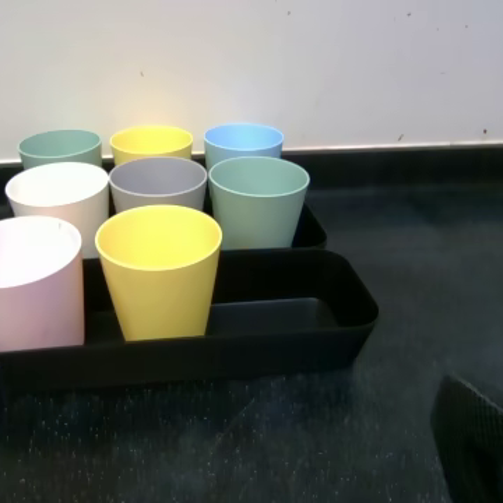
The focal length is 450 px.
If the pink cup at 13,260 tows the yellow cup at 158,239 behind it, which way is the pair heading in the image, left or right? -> left
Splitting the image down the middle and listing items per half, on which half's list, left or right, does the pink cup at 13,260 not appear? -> right
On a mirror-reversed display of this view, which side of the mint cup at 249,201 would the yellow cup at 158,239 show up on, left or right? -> right
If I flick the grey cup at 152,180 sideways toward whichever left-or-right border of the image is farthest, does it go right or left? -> right
